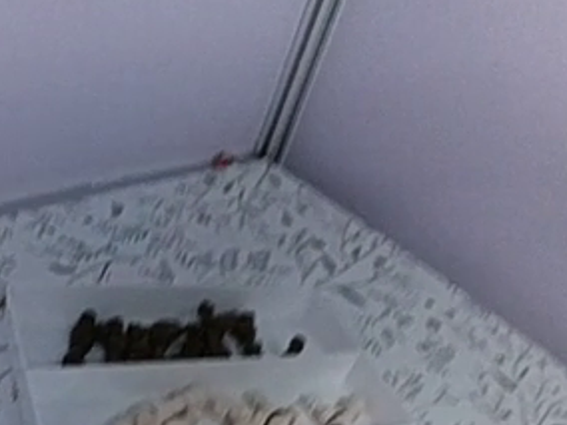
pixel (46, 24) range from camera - 555 mm
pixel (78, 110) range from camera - 639 mm
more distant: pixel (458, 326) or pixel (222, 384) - pixel (458, 326)
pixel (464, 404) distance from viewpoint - 567 mm
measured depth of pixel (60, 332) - 466 mm
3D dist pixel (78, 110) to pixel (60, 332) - 257 mm
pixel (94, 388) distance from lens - 417 mm
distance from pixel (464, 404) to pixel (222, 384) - 230 mm
